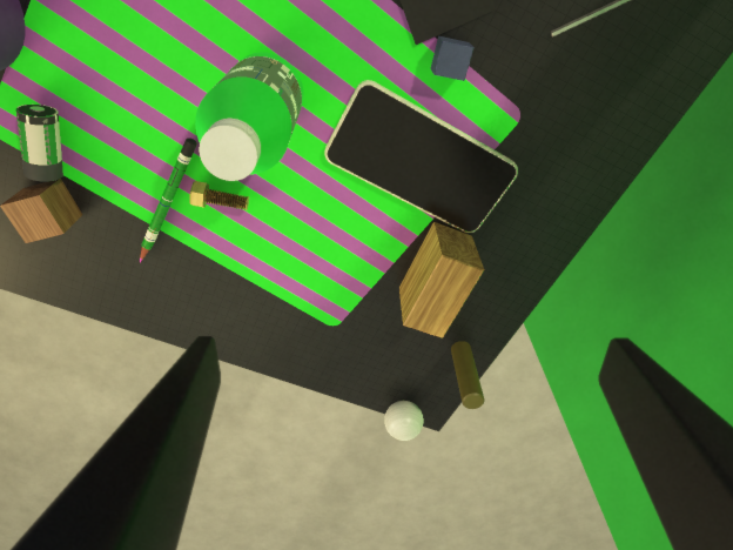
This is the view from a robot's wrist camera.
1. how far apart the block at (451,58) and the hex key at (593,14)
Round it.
0.10m.
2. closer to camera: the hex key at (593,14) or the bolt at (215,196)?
The hex key.
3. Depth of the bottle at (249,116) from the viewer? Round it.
0.29m.
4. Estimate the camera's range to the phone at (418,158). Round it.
0.41m.
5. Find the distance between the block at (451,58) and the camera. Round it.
0.36m.
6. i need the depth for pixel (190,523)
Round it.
2.03m.
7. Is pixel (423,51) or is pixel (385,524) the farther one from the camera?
Pixel (385,524).
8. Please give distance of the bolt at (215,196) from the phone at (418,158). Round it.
0.16m.
